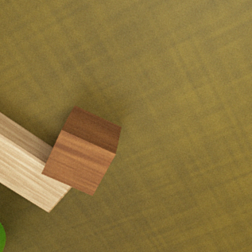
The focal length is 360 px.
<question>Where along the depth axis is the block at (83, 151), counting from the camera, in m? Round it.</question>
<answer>0.23 m.</answer>
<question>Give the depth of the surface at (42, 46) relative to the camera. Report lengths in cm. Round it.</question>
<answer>24 cm.</answer>
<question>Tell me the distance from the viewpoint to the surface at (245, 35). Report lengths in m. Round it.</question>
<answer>0.23 m.</answer>
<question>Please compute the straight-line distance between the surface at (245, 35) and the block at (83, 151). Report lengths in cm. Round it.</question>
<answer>13 cm.</answer>
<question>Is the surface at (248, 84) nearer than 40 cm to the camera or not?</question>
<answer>Yep.</answer>
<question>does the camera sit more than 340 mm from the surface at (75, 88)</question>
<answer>Nope.</answer>
